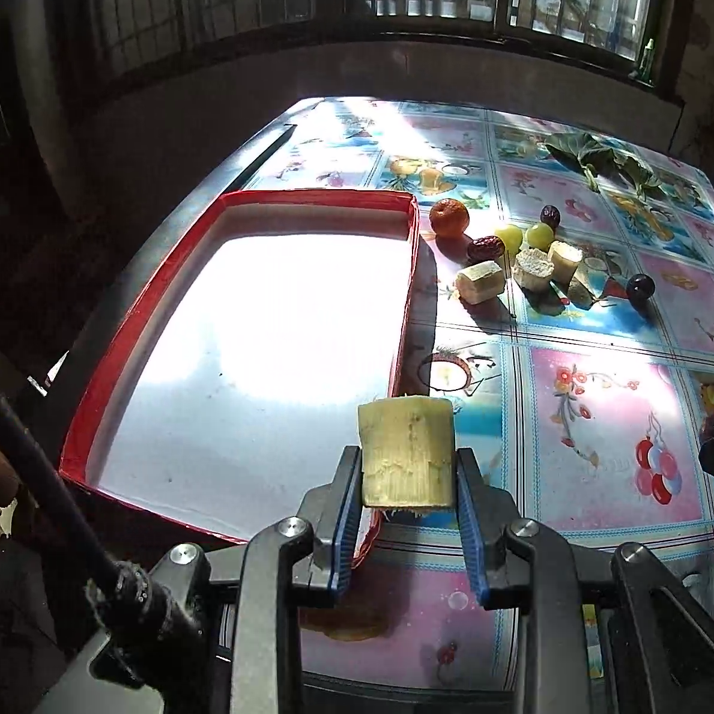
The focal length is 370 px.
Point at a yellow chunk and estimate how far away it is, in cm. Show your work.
Pixel: (407, 439)
Edges: (404, 397), (410, 508)
Size in the image = √((410 - 404)² + (508 - 397)²) = 111 px
True size ≈ 3.4 cm
Distance from the camera = focal length × true size / size in the image = 370 × 3.4 / 111 = 11.3 cm
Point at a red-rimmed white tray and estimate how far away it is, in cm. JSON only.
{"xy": [224, 393], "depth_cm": 21.7}
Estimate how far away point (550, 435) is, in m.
0.21
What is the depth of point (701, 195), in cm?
46.9
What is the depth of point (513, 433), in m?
0.21
